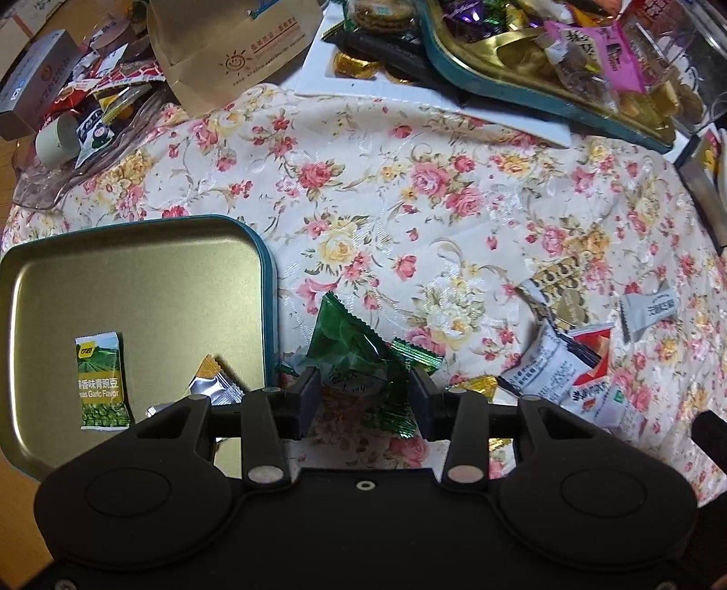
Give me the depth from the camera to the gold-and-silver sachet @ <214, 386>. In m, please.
0.191 m.

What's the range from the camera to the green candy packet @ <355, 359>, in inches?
7.2 in.

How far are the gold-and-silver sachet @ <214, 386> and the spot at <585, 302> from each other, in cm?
25.4 cm.

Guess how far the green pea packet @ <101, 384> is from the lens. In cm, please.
19.0 cm.

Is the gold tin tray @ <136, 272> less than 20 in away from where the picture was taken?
Yes.

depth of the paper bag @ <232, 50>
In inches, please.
7.6 in.

